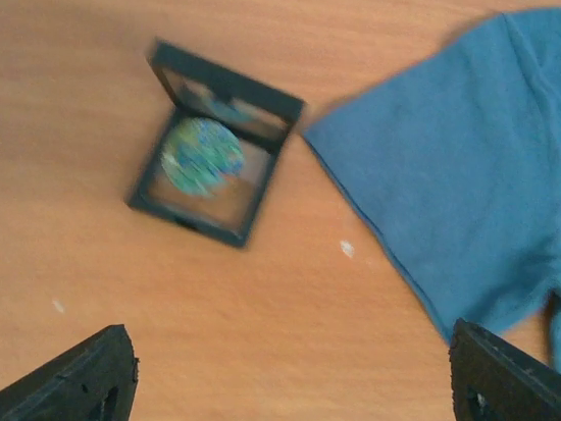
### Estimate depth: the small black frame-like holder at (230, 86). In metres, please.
0.166 m

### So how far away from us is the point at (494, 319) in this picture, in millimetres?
241 mm

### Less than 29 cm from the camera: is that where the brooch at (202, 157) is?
Yes

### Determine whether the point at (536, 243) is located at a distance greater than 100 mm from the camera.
Yes

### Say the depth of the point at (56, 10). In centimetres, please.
23.9 cm

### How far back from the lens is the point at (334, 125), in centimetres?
25.4 cm

